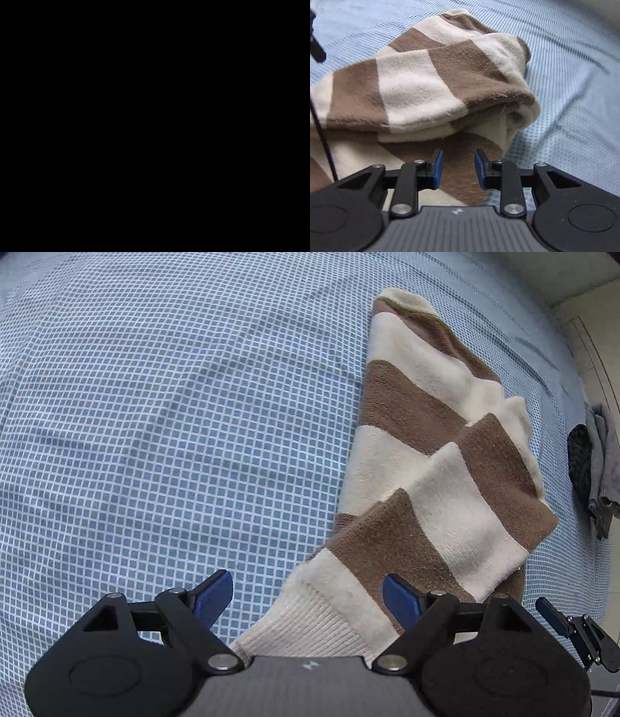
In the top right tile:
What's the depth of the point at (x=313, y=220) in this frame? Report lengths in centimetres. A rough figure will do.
Around 4 centimetres.
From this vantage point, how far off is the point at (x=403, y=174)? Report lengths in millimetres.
Roughly 83 millimetres.
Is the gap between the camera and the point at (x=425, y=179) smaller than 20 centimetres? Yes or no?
yes
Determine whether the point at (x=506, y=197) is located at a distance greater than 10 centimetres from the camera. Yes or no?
no
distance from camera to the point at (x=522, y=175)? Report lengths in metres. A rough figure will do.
That's 0.09 metres.
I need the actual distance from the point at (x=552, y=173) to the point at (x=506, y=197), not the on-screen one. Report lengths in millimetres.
Looks like 32 millimetres.
